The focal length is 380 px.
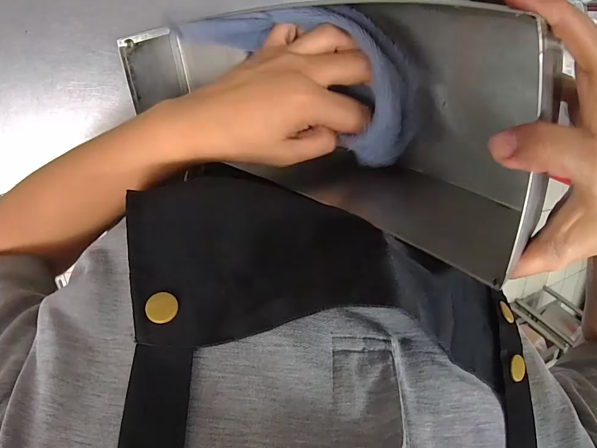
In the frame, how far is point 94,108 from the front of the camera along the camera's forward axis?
439mm

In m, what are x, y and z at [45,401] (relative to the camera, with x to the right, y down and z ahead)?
(-0.106, 0.076, 0.119)

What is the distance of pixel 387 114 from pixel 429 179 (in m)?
0.101

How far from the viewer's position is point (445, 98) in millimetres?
235

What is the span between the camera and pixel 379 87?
21.9 centimetres

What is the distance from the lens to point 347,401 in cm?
14.1

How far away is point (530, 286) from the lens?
2291mm

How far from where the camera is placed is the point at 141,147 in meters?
0.243

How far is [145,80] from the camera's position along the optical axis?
0.424 m

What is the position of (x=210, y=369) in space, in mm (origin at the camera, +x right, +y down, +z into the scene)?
(-36, 62, 147)

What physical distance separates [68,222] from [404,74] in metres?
0.254

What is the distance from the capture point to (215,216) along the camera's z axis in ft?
0.634

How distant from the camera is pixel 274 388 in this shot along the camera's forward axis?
0.146 metres

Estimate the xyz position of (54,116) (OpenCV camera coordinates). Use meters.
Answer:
(-0.328, -0.158, 0.421)
